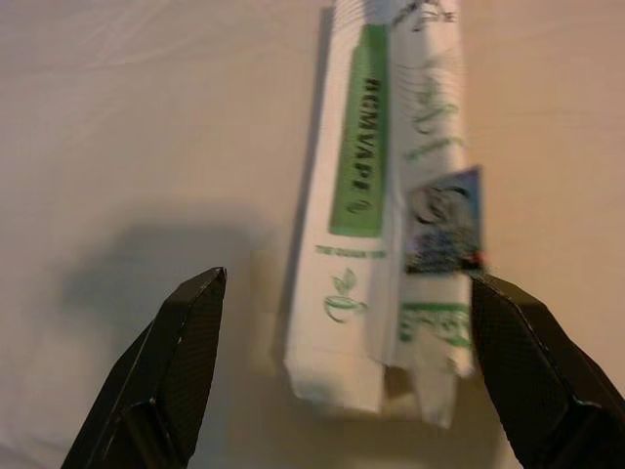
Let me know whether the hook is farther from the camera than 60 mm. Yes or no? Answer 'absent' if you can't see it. absent
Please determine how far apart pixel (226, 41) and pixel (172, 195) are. 68 mm
